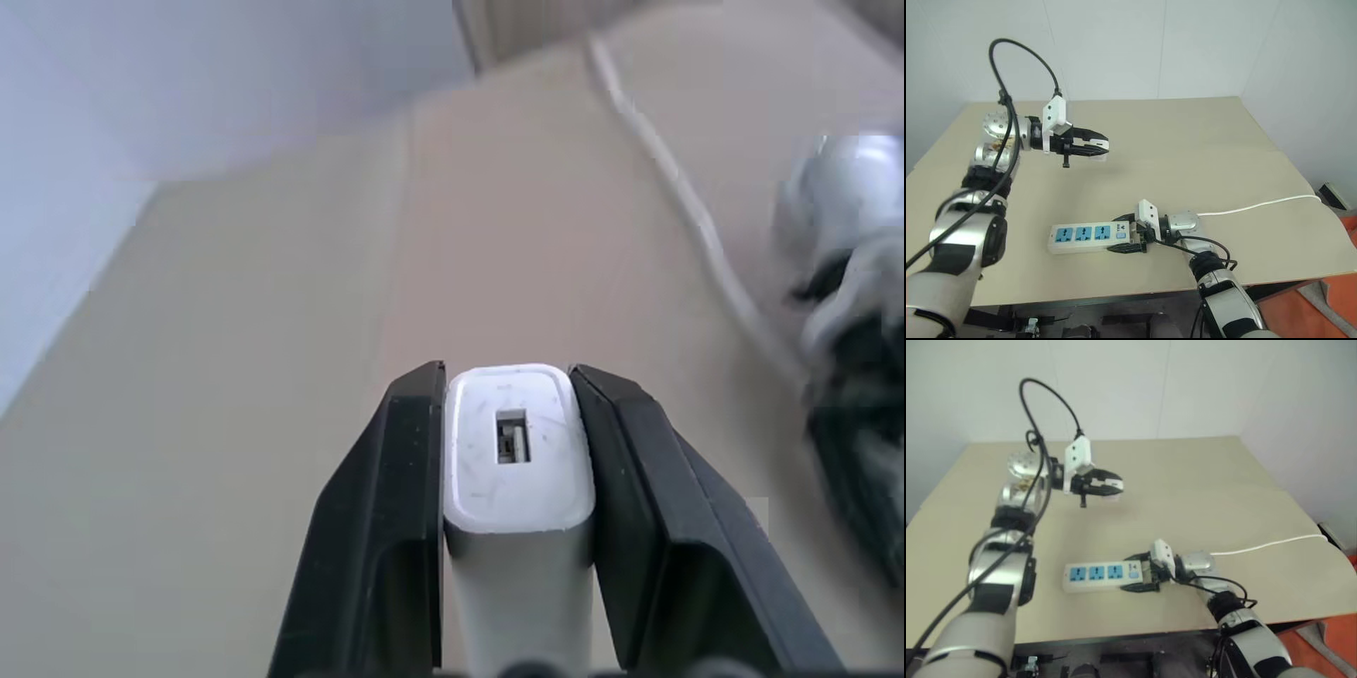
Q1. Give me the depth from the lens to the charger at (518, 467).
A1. Approximately 0.075 metres

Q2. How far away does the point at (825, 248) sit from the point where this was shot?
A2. Approximately 0.240 metres

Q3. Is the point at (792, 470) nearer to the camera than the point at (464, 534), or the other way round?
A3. The point at (464, 534)

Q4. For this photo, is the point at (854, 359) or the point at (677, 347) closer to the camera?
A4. The point at (854, 359)

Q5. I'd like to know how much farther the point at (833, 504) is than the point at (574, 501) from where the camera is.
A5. Approximately 0.151 metres

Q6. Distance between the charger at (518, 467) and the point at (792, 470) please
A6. Approximately 0.222 metres

